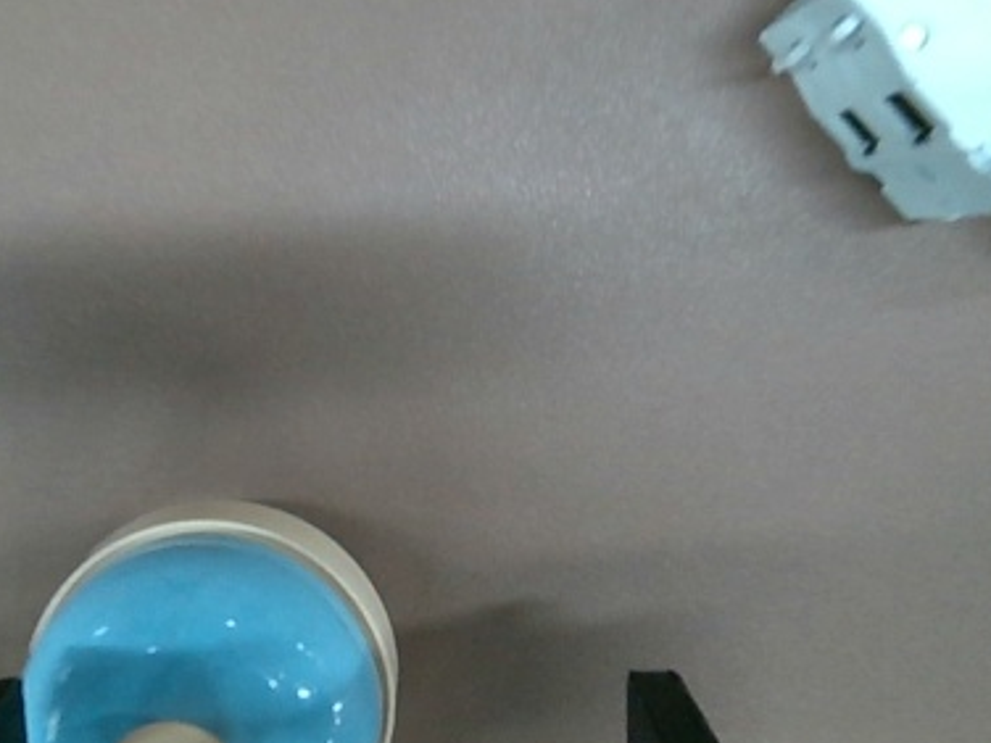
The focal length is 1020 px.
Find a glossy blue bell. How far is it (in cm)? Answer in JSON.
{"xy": [212, 736], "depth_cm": 14.5}
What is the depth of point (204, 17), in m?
0.175
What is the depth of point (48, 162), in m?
0.177
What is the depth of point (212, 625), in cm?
15.0
